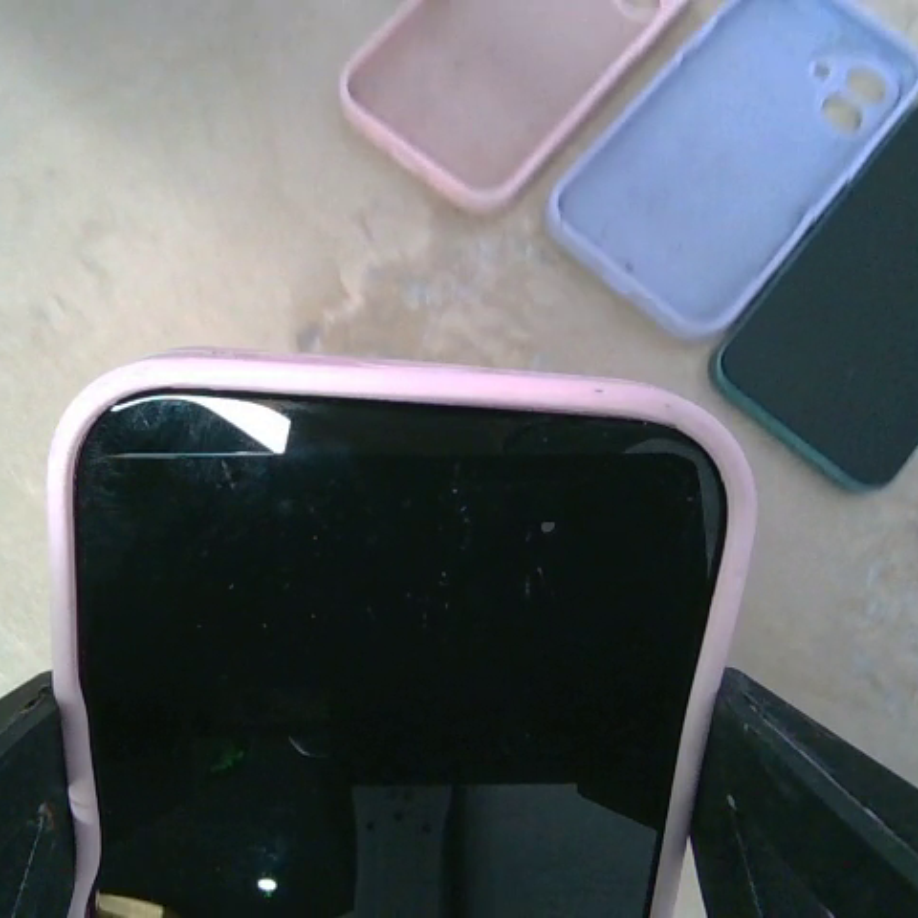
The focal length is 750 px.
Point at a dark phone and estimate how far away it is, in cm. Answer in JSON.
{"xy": [859, 343], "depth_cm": 25.4}
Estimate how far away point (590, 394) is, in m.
0.079
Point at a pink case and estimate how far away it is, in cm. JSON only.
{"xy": [213, 371], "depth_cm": 7.7}
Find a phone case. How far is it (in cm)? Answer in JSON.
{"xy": [718, 167], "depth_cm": 27.1}
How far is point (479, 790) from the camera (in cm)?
8.5
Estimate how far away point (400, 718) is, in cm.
8.3
